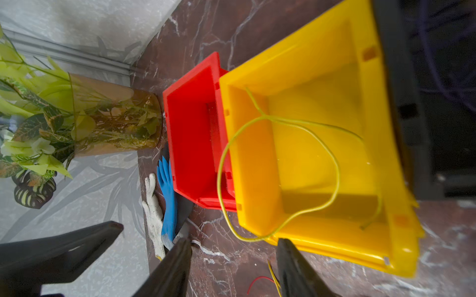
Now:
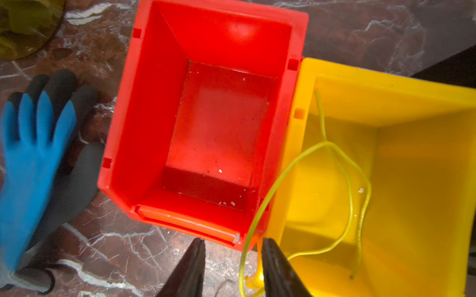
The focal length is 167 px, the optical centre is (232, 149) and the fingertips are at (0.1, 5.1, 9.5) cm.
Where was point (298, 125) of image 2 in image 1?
[228, 119]
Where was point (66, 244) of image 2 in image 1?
[192, 231]
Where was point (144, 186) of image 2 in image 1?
[202, 187]
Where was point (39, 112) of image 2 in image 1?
[163, 166]
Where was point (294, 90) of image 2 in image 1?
[222, 100]
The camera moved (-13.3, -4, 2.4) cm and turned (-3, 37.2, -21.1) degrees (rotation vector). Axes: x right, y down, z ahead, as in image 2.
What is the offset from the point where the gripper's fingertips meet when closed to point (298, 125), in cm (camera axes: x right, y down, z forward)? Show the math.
In image 1: (228, 119)
Lens distortion: small
Without the rotation = (228, 119) rotated by (3, -37.2, 21.1) degrees = (119, 78)
Disparity in x = 119 - 298 = -179 px
Pixels from centre = 119 - 232 = -113 px
Depth = (focal length * move right - pixels from centre * move ahead) / disparity = (167 * (-13.3) - (-113) * 2.4) / (-179) = (-2221.1 - (-271.2)) / (-179) = -1949.9 / (-179) = 10.9 cm
Right of the camera = (x - centre x) * depth / focal length = (298 - 232) * 10.9 / 167 = 4.3 cm
Down from the camera = (y - centre y) * depth / focal length = (125 - 149) * 10.9 / 167 = -1.6 cm
Offset = (right, down, depth) - fingertips = (4.3, -1.6, 10.9) - (0.1, 5.1, 9.5) = (4.2, -6.7, 1.4) cm
Would the fingertips close on that exact spot? no
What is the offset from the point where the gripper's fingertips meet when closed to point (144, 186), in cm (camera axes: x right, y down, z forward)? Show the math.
In image 1: (202, 187)
Lens distortion: small
Without the rotation = (202, 187) rotated by (3, -37.2, 21.1) degrees = (36, 147)
Disparity in x = 36 - 144 = -108 px
Pixels from centre = 36 - 232 = -196 px
Depth = (focal length * move right - pixels from centre * move ahead) / disparity = (167 * (-13.3) - (-196) * 2.4) / (-108) = (-2221.1 - (-470.4)) / (-108) = -1750.7 / (-108) = 16.2 cm
Right of the camera ~ -8.5 cm
Down from the camera ~ 3.3 cm
Offset = (right, down, depth) - fingertips = (-8.5, 3.3, 16.2) - (0.1, 5.1, 9.5) = (-8.6, -1.8, 6.7) cm
Would the fingertips close on that exact spot? no
